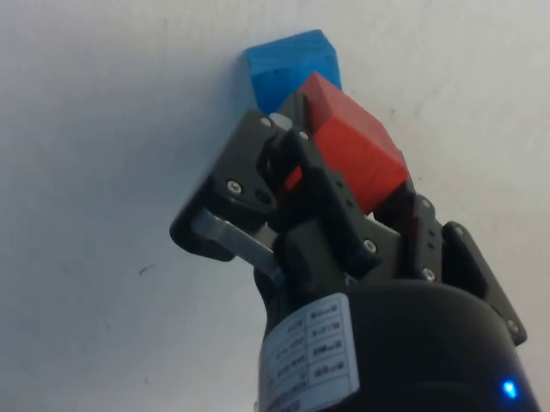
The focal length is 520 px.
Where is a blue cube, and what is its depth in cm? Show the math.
Pixel: (289, 67)
Endpoints: (251, 82), (337, 58)
Apparent size = √((337 - 251)² + (82 - 58)²) = 89 px
Physical size ≈ 5.0 cm
Distance from the camera = focal length · physical size / apparent size = 520 · 5.0 / 89 = 29.2 cm
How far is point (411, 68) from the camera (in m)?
0.358
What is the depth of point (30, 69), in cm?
32.6
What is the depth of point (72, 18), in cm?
31.3
